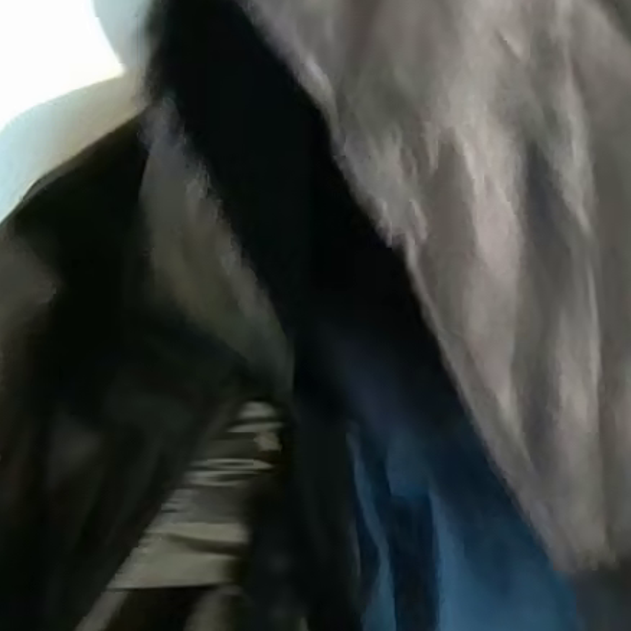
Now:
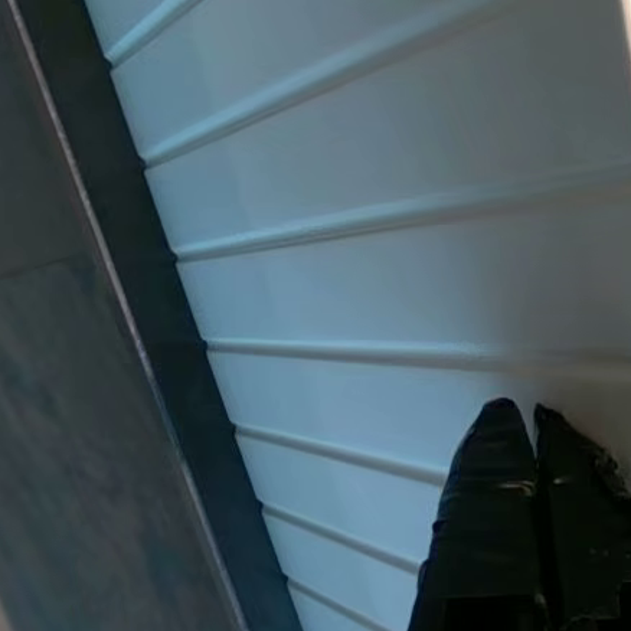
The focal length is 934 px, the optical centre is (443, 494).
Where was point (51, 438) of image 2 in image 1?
out of view
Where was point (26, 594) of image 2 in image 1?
out of view
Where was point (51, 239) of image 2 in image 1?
out of view
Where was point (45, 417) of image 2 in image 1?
out of view
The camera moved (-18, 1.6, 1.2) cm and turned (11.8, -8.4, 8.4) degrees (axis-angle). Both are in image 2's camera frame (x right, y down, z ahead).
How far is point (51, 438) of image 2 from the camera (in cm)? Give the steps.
Same point in image 1: out of view, so can't triangulate
Depth by eye ≈ 45.5 cm
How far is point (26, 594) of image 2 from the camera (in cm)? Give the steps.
Same point in image 1: out of view, so can't triangulate
Depth by eye ≈ 45.9 cm
